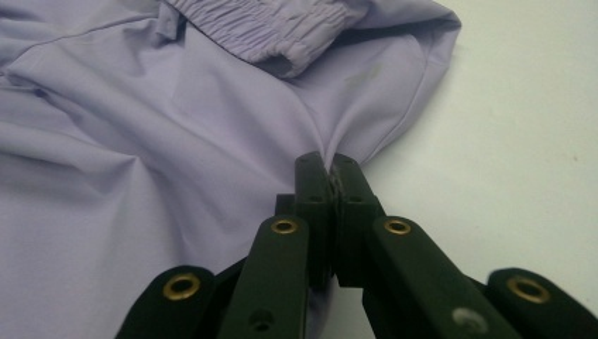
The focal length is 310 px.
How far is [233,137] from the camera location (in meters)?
0.133

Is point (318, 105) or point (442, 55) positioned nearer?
point (318, 105)

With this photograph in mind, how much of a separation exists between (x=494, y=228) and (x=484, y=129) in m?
0.053

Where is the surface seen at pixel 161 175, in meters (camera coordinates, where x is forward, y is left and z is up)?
(0.120, 0.054, -0.003)

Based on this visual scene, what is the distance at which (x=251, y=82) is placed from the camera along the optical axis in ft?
0.479

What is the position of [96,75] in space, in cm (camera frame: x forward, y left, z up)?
(16.2, 10.7, 5.0)

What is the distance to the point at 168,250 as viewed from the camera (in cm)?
9.6

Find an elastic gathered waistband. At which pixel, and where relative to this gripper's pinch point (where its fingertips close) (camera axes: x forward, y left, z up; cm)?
(268, 27), offset (5.1, 2.5, 8.2)

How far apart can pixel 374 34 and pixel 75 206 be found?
0.528 feet

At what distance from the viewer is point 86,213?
10.9cm

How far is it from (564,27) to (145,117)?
25.2cm

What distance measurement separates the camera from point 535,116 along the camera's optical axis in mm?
150

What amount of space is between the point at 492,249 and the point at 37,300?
0.495 feet

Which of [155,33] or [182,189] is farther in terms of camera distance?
[155,33]

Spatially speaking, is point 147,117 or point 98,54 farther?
point 98,54

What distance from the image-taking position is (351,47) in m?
0.166

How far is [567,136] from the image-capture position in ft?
0.468

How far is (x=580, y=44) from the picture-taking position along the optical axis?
18.3cm
